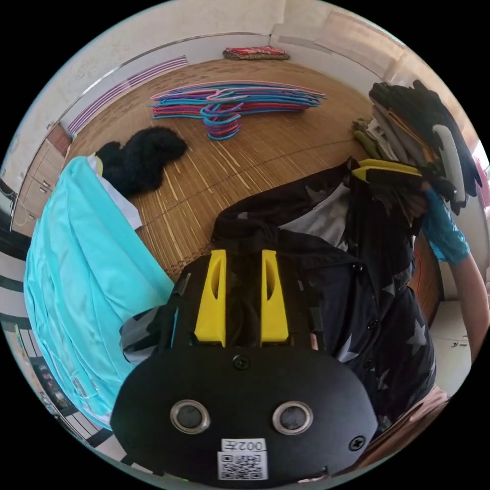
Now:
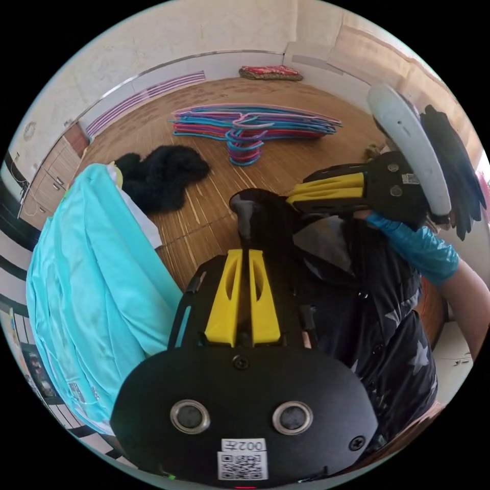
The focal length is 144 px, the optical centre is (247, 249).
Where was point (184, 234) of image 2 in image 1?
[163, 211]
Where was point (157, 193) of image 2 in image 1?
[135, 175]
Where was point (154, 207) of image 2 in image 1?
[133, 189]
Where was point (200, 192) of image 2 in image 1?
[178, 169]
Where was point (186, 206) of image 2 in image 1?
[164, 184]
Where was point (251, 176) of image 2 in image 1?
[229, 149]
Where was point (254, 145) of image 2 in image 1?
[232, 118]
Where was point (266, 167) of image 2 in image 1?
[245, 140]
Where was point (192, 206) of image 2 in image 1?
[170, 184]
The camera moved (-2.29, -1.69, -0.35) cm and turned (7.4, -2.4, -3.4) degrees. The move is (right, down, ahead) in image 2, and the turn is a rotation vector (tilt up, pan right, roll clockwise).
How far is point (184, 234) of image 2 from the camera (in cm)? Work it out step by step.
Match in image 1: (163, 211)
Lens distortion: too large to triangulate
Depth: about 23.7 cm
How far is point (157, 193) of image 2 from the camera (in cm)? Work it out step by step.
Match in image 1: (135, 175)
Lens distortion: too large to triangulate
Depth: about 22.0 cm
